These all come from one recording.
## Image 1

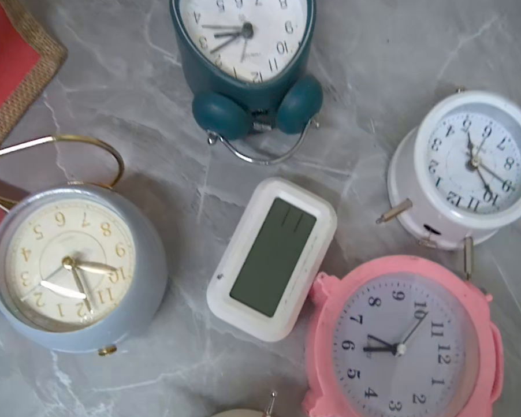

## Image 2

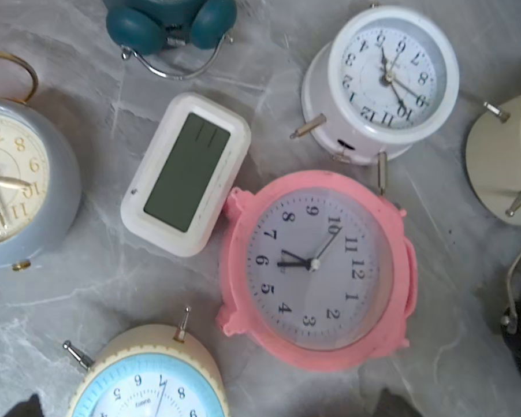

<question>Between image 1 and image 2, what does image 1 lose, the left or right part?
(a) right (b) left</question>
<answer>a</answer>
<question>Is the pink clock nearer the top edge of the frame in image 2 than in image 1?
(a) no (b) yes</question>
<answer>b</answer>
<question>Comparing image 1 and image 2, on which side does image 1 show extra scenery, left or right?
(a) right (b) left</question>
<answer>b</answer>
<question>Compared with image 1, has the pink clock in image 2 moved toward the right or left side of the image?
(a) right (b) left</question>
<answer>b</answer>
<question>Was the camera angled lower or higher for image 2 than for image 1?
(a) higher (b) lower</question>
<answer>b</answer>
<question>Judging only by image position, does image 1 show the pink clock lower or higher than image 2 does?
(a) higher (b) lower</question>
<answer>b</answer>
